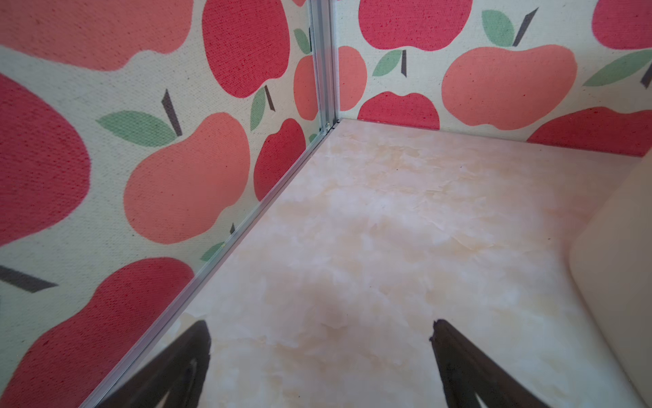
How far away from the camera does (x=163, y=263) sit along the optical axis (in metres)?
0.29

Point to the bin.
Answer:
(620, 269)

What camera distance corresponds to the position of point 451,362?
0.267ft

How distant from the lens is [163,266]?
0.29m

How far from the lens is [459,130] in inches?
18.64

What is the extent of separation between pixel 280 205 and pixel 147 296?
196 mm

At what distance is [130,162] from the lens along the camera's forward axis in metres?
0.23

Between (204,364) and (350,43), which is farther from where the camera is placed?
(350,43)

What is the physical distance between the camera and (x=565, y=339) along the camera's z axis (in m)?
0.20

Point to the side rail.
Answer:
(247, 226)

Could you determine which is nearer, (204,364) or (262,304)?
(204,364)

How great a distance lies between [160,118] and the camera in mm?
248

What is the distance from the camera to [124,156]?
8.98 inches

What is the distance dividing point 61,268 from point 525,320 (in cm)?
42.8

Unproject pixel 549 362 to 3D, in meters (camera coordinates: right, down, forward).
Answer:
(0.188, 0.125, 0.187)

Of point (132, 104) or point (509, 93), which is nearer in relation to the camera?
point (132, 104)

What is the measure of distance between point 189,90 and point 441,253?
0.35 meters

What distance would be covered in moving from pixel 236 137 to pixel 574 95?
0.55 m

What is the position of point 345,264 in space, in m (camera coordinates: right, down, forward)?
(0.029, 0.070, 0.269)
